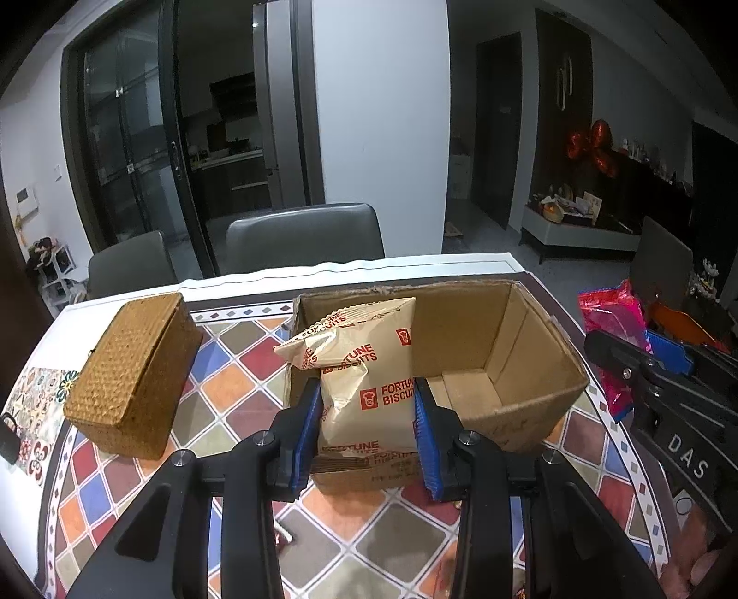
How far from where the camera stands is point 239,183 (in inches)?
111.40

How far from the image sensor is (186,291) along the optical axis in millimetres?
572

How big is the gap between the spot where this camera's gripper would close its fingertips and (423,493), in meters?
0.20

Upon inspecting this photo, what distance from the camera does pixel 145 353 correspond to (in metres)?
0.29

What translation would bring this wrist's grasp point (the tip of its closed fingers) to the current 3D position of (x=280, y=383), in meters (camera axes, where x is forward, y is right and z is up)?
(0.242, -0.118, -0.063)

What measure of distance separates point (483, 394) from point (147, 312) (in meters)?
0.52

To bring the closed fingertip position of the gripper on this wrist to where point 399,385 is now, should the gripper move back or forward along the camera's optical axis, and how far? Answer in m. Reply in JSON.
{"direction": "back", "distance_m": 0.030}

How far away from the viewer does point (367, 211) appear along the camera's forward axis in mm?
628

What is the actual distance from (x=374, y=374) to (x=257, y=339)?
39.3cm

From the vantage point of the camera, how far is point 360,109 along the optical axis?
994mm

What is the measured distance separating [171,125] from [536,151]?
2573 mm

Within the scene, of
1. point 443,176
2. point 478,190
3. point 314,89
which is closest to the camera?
point 314,89

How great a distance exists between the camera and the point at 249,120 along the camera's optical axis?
104.41 inches

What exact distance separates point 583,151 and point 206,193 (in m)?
3.96

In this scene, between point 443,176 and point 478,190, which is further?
point 478,190

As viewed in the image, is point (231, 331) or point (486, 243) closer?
point (231, 331)

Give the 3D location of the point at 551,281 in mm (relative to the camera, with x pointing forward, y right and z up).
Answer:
(1850, 1440, 244)

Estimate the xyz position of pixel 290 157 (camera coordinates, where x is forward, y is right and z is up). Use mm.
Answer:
(1226, -373, 777)

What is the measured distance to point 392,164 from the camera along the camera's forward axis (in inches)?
46.24

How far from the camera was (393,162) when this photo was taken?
1167mm

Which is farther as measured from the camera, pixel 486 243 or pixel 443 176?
pixel 486 243

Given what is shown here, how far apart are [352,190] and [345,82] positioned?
0.53m

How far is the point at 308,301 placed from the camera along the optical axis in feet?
0.88

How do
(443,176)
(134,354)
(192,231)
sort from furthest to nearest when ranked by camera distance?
(192,231) → (443,176) → (134,354)

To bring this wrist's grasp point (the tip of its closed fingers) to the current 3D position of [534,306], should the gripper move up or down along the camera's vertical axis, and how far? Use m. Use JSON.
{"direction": "up", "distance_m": 0.042}

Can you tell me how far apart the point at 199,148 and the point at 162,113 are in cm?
246.5

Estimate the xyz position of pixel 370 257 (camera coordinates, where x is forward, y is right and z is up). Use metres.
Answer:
(0.648, 0.011, 0.129)
